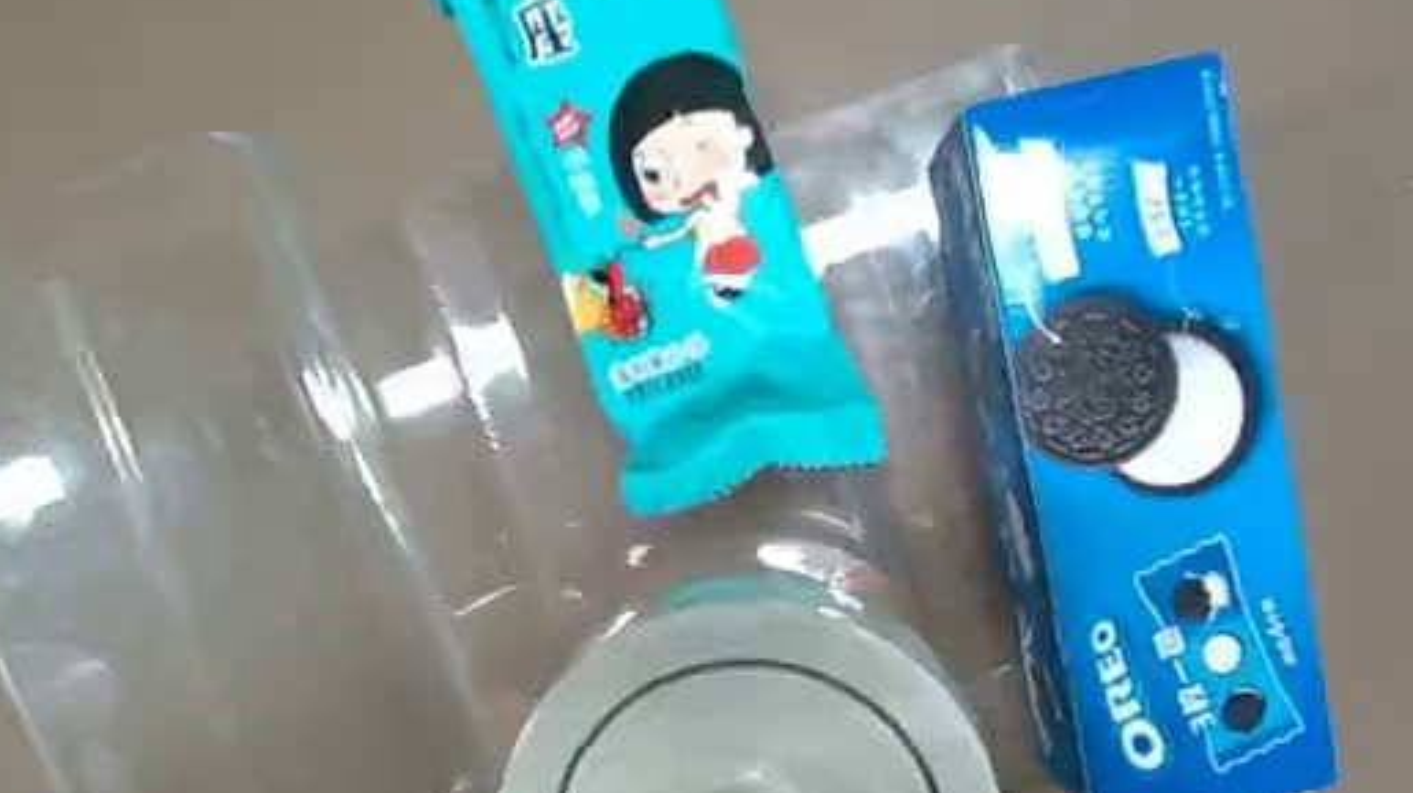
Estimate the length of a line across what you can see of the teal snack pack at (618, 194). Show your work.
Real span ≈ 4.4 cm
Opposite edges: (538, 221), (766, 147)
Span in pixels = √((766 − 538)² + (221 − 147)²) = 240 px
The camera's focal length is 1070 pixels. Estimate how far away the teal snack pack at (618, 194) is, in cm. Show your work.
Distance = focal length × real span ÷ span in pixels = 1070 × 4.4 ÷ 240 = 19.6 cm
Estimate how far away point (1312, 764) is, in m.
0.255
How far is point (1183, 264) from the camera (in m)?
0.241
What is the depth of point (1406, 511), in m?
0.333
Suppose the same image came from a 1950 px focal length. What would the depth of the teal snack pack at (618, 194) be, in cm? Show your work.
Distance = focal length × real span ÷ span in pixels = 1950 × 4.4 ÷ 240 = 35.8 cm
